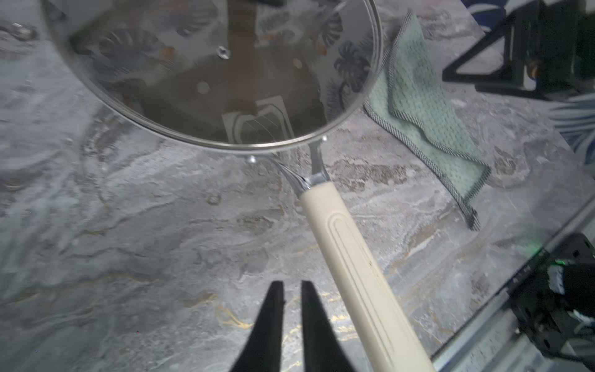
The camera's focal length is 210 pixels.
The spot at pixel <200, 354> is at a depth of 19 cm.
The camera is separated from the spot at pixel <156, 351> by 18 cm.
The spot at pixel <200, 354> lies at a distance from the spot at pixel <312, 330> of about 18 cm.
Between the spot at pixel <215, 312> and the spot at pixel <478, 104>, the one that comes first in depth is the spot at pixel <215, 312>.
